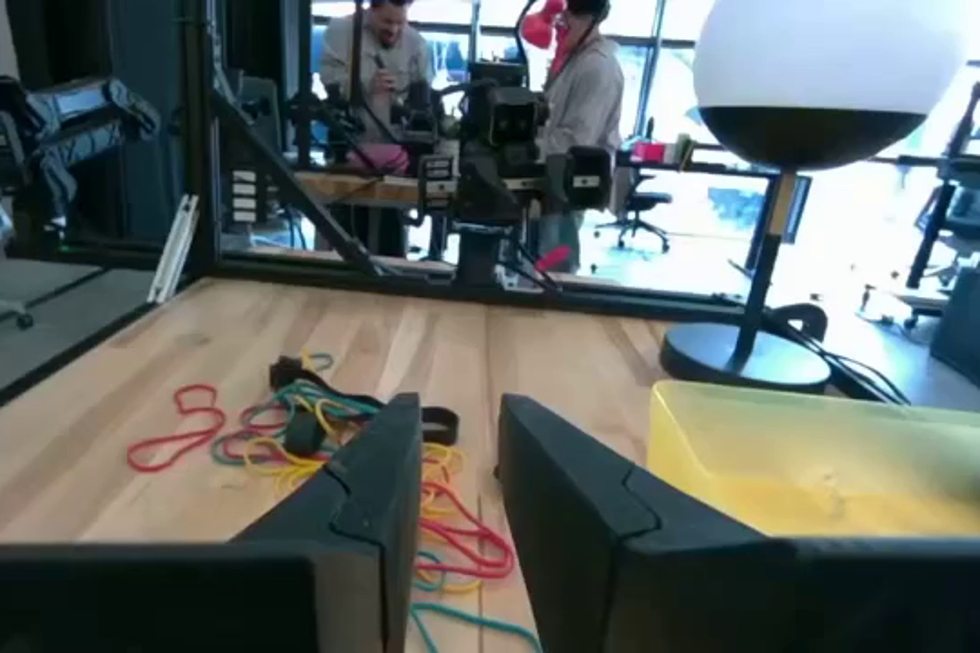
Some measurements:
Checking alignment with the translucent yellow bin located at [813, 465]: does the arm go left or right? Right
What's the z-distance of the translucent yellow bin located at [813, 465] from the camera? (Unit: centimeters) 42.6 centimetres
Point the gripper at the translucent yellow bin located at [813, 465]: going by the camera picture, up or down? Down
